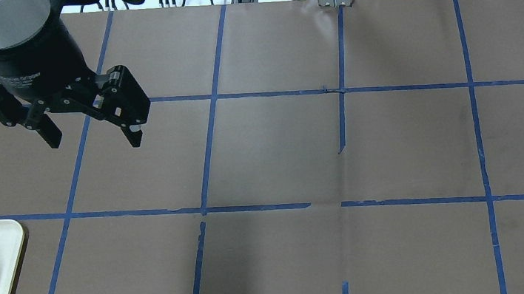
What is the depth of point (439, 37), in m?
1.021
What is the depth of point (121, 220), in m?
0.895
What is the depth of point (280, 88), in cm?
99.1
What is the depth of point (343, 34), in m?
1.037
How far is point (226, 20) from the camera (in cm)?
107.5
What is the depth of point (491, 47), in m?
1.000
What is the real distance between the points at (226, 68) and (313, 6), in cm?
22.6
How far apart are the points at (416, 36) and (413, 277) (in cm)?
49.9
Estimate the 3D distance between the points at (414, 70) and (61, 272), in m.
0.726
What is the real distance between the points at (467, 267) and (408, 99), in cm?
33.9
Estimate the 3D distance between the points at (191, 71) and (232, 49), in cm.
9.4
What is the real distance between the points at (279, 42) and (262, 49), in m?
0.038
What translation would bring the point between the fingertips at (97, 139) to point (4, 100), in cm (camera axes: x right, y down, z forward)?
-6.1, -2.8, -6.8
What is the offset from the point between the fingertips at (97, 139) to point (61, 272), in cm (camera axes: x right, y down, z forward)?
-18.8, 18.3, 28.3
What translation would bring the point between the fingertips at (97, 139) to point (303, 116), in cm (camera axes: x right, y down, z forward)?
20.9, -9.7, 38.4
